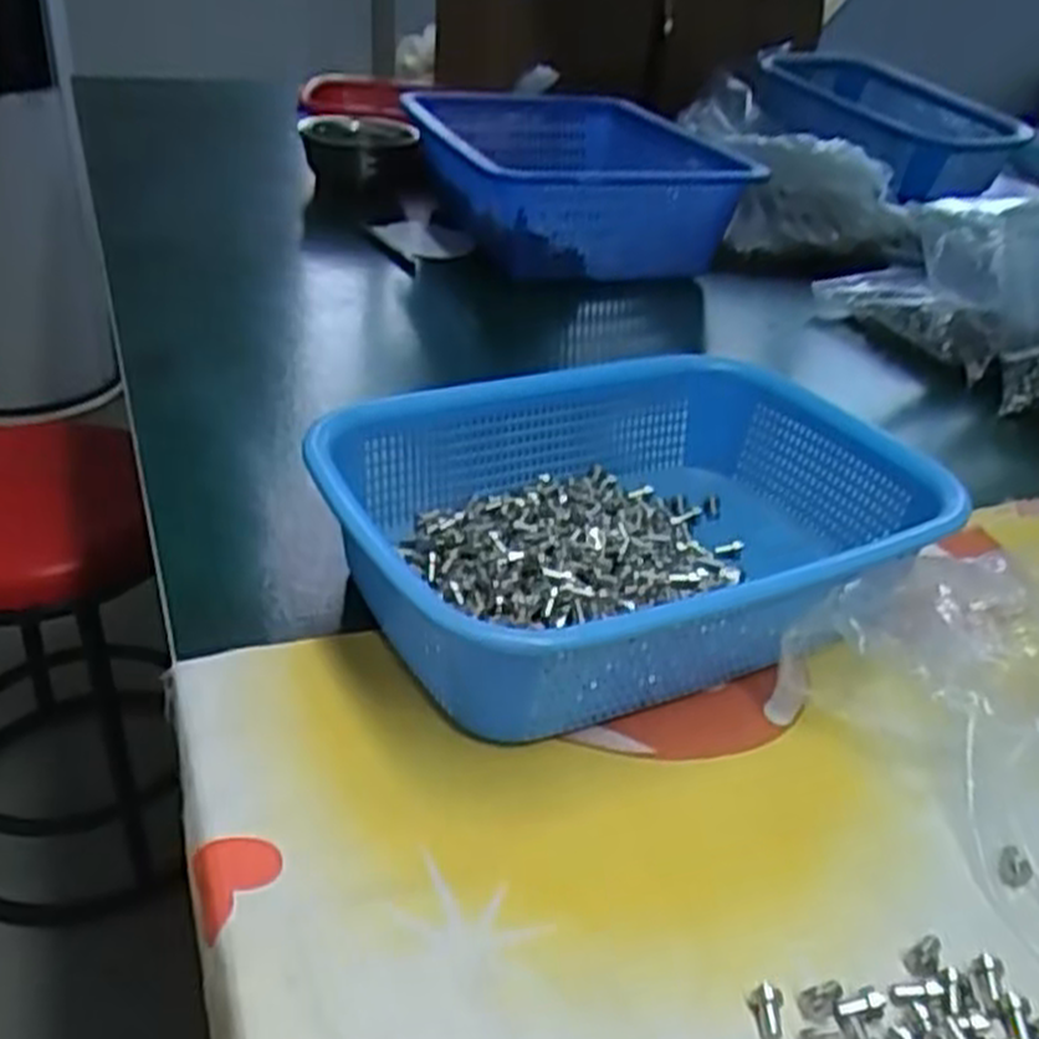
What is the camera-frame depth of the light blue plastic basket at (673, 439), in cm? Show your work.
Edge pixels: (391, 645), (943, 467)
Actual span parallel to the image plane ~ 28.3 cm
Apparent span = sqrt((943 - 391)**2 + (645 - 467)**2) = 580 px
Focal length ~ 1000 px
Depth = focal length * actual span / apparent span = 1000 * 28.3 / 580 = 48.8 cm
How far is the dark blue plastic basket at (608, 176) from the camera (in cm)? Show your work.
Edge pixels: (426, 164), (768, 173)
Actual span parallel to the image plane ~ 33.4 cm
Apparent span = sqrt((768 - 426)**2 + (173 - 164)**2) = 342 px
Depth = focal length * actual span / apparent span = 1000 * 33.4 / 342 = 97.7 cm
